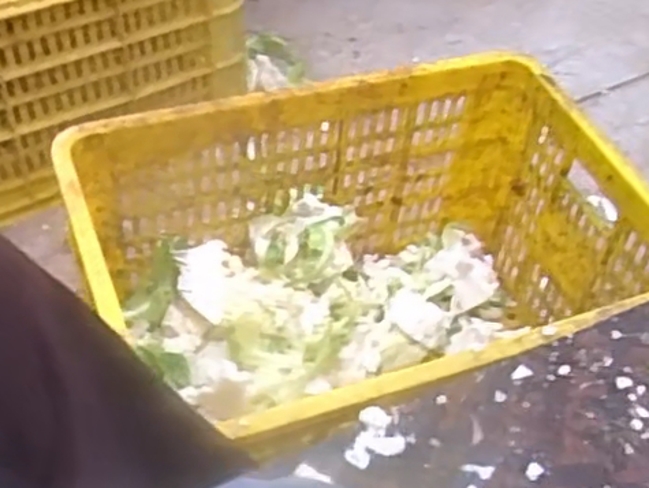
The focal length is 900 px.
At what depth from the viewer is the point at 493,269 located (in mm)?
1129

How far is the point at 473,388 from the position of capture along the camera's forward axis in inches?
26.17

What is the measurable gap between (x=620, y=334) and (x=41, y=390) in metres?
0.455

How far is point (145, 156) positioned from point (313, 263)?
216mm

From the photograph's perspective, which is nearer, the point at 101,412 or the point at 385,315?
the point at 101,412

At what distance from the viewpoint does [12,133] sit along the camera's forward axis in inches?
42.63

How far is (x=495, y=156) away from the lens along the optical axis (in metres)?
1.099

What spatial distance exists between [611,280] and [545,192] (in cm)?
13.3

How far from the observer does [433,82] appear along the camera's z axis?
961 millimetres

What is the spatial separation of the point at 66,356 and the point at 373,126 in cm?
56.5

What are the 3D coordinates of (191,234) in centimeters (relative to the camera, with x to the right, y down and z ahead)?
(-14.2, -1.0, 96.3)

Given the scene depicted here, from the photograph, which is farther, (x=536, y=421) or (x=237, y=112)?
(x=237, y=112)

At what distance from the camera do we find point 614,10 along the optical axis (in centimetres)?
170.1

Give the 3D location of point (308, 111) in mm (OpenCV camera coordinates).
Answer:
(-17, -136, 919)

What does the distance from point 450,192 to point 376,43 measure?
21.19 inches

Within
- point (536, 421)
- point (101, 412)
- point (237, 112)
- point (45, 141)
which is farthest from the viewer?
point (45, 141)

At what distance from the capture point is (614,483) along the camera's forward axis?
0.616 meters

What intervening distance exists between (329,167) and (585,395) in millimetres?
421

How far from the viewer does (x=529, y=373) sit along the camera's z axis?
67.4 cm

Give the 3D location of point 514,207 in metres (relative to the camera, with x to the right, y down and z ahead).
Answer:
(0.230, -0.045, 1.078)

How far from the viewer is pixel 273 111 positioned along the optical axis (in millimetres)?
905

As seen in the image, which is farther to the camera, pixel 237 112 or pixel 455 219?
pixel 455 219

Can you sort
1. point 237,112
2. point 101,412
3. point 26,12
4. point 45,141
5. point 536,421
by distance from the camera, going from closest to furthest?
1. point 101,412
2. point 536,421
3. point 237,112
4. point 26,12
5. point 45,141
